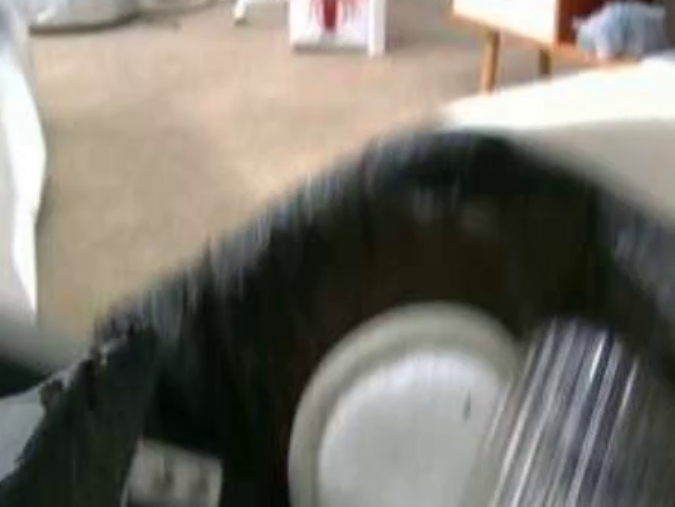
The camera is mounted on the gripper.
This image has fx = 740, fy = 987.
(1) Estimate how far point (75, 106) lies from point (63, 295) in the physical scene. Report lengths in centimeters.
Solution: approximately 97.0 centimeters
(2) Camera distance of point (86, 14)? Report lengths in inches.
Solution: approximately 110.7 inches
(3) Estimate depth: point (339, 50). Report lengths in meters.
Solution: approximately 2.558 meters
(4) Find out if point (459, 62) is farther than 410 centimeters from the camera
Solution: no
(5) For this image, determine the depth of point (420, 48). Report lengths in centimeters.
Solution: approximately 259.9 centimeters
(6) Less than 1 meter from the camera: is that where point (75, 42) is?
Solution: no
